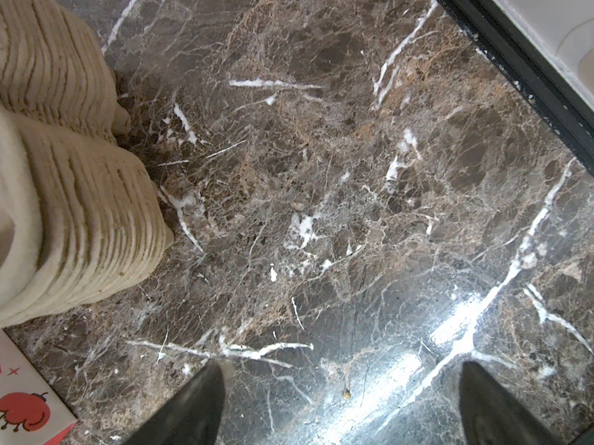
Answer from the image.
(1) Verify: the pulp trays at (65, 210) has smaller depth from the camera than the spot at pixel (268, 4). Reply YES or NO.
Solution: YES
(2) Find the distance between the spot at pixel (230, 88) and the camera.
Solution: It's about 27.1 cm away.
(3) How far from the pulp trays at (65, 210) is the spot at pixel (417, 389)?
Solution: Straight line: 26.7 cm.
(4) What's the camera's distance to the spot at pixel (487, 315)?
Solution: The depth is 21.7 cm.
(5) From the camera's point of view, which is nearer: the spot at pixel (483, 319) or the spot at pixel (271, 1)?
Solution: The spot at pixel (483, 319) sits closer.
(6) So how far is the spot at pixel (483, 319) from the spot at pixel (271, 1)?
Solution: My estimate is 31.9 cm.
